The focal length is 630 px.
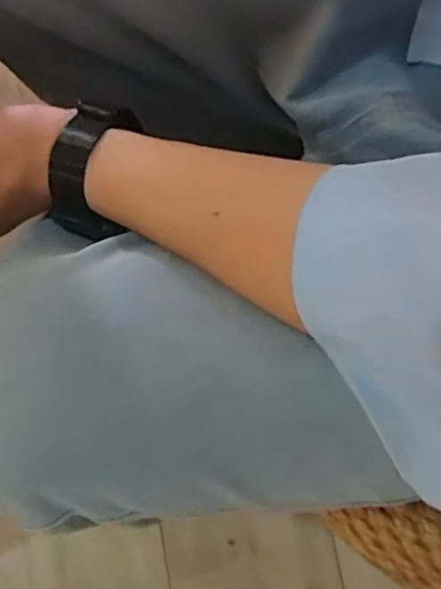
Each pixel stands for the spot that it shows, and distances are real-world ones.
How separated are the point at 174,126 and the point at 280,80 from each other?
0.09m

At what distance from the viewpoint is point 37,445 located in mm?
248

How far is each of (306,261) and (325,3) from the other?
187 millimetres

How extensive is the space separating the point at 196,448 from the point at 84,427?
1.87 inches

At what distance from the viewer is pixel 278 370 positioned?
0.27 meters

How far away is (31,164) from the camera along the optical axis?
0.977 feet

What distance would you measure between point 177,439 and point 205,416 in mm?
15

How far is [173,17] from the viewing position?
369 millimetres

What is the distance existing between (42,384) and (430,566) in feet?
1.22

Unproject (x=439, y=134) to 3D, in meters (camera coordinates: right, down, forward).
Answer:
(0.117, -0.089, 0.352)

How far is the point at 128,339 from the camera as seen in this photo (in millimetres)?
259

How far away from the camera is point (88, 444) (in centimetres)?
25.5

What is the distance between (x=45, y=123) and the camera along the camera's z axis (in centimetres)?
30.2

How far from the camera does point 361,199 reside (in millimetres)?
242

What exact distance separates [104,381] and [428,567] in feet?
1.16

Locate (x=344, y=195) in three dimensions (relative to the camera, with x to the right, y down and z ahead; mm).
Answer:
(47, -39, 248)

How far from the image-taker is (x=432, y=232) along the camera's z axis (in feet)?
0.74

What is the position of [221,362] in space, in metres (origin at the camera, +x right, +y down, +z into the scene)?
(-0.001, 0.027, 0.264)
